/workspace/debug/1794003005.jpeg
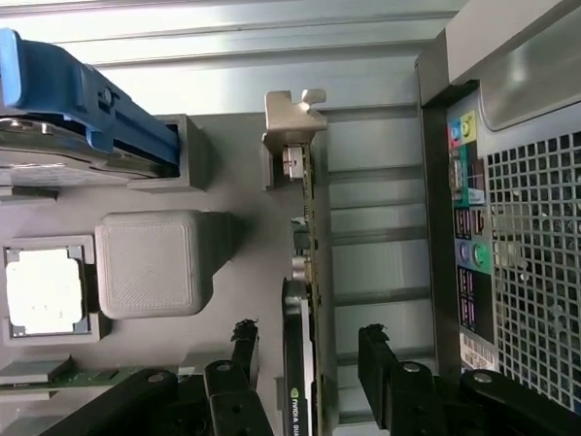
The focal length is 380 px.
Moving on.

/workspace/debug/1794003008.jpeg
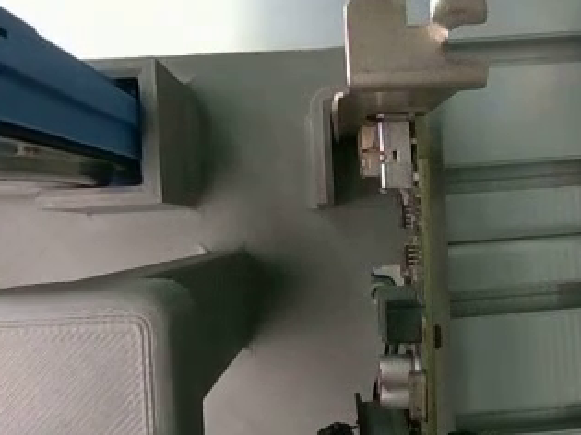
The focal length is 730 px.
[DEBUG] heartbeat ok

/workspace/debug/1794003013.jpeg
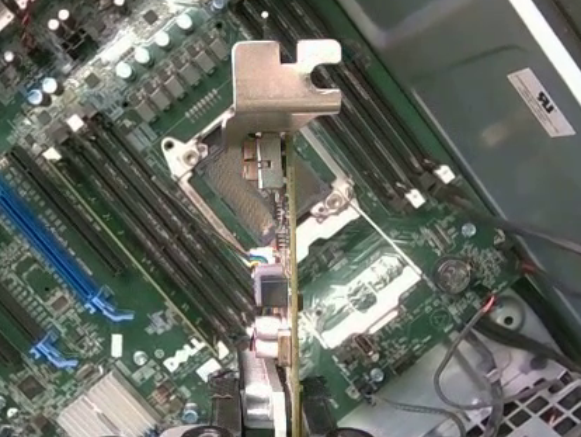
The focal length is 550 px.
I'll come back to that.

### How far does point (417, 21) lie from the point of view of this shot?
25.3cm

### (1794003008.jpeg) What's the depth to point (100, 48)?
24.0cm

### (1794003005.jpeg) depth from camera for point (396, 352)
25.0cm

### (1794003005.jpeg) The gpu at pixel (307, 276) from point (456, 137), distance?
12.5cm

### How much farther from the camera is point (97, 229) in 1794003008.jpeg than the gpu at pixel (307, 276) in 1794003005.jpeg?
6.6cm

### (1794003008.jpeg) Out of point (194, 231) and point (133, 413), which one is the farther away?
Point (194, 231)

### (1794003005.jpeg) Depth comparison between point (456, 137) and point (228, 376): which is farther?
Point (456, 137)

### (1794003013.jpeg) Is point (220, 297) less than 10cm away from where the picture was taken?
No

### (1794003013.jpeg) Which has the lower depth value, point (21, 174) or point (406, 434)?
Point (21, 174)

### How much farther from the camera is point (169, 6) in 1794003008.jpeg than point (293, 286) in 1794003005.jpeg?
6.1cm

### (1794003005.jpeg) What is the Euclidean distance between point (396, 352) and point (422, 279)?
5.1cm

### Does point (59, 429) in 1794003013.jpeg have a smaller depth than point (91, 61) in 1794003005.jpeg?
No

